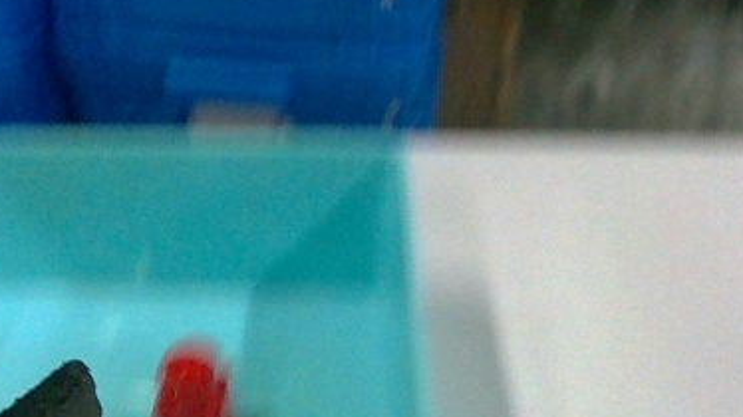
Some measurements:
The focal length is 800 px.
> Q: how far are the fingertips from the red block?
26.3 centimetres
